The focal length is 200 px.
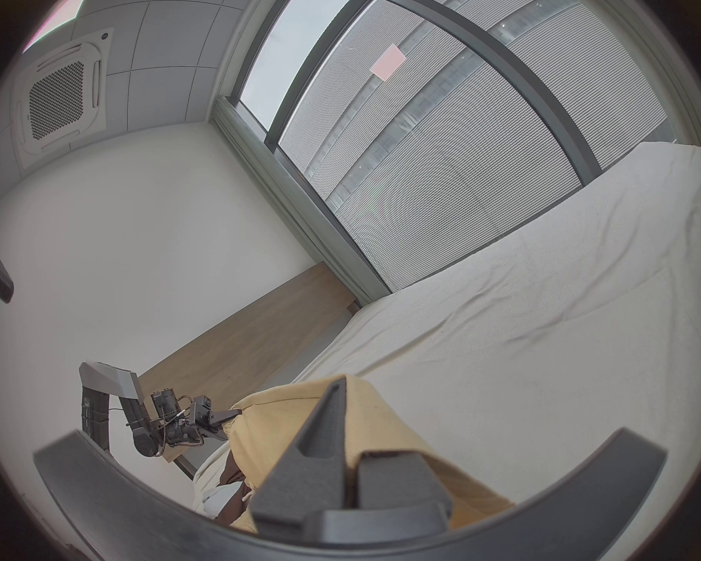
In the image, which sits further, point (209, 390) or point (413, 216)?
point (413, 216)

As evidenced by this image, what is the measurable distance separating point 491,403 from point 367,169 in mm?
1292

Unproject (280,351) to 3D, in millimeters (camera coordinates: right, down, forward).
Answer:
(-388, 394, 1024)

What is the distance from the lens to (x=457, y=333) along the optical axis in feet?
1.511

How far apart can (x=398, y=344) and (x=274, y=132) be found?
1799 mm

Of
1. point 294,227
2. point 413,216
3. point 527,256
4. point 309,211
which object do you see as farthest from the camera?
point 294,227

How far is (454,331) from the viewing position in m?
0.475

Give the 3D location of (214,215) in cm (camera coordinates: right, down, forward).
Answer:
(-97.1, -45.8, 119.3)

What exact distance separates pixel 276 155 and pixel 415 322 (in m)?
1.610

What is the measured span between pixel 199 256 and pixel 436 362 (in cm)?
133.7

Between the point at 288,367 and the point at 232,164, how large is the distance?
1743mm

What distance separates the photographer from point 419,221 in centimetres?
112.2

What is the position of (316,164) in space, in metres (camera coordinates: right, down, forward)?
(-0.255, -0.873, 1.340)

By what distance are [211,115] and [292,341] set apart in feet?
7.605

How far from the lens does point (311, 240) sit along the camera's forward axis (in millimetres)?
1421

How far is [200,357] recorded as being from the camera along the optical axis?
0.785 m

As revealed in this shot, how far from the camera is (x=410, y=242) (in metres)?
1.205

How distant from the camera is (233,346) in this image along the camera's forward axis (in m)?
0.900

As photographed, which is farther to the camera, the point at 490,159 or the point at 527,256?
the point at 490,159

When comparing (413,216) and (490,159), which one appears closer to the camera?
(490,159)

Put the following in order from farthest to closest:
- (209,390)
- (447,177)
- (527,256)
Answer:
(447,177), (209,390), (527,256)

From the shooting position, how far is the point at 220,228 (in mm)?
1188

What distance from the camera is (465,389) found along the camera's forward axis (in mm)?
296
